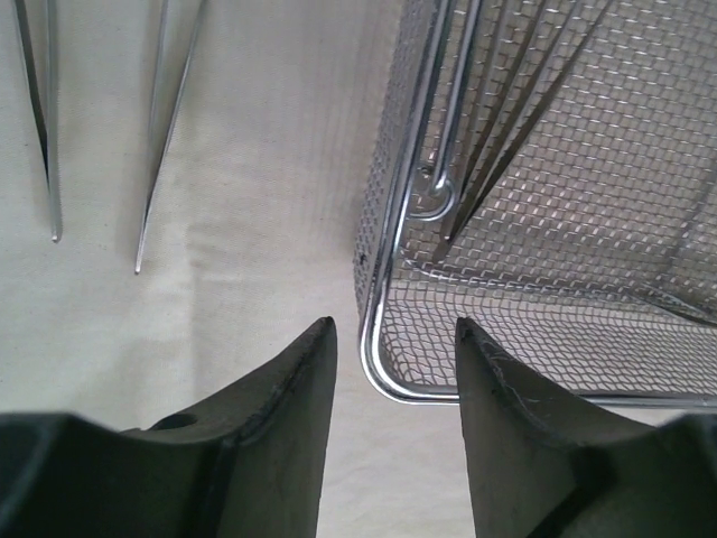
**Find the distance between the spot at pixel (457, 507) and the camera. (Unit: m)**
0.301

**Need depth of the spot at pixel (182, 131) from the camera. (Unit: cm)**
18.3

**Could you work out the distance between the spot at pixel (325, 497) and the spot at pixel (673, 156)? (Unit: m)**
0.258

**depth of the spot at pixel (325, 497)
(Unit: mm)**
278

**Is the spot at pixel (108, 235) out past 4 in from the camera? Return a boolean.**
True

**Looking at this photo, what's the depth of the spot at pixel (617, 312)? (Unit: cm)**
25.2

